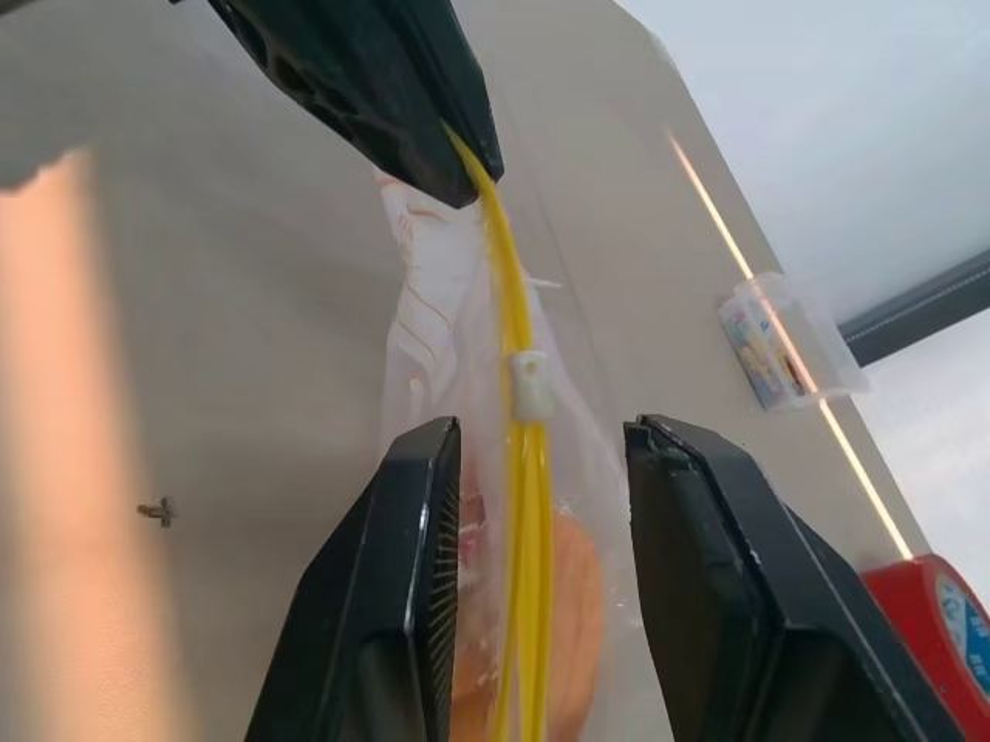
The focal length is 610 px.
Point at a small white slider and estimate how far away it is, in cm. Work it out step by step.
Location: (529, 381)
Edges: (528, 351), (534, 422)
Apparent size = sqrt((534 - 528)**2 + (422 - 351)**2) = 71 px
Real size ~ 1.1 cm
Distance from the camera = focal length * real size / apparent size = 610 * 1.1 / 71 = 9.5 cm
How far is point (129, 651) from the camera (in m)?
0.127
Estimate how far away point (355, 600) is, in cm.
6.0
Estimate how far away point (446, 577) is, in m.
0.070
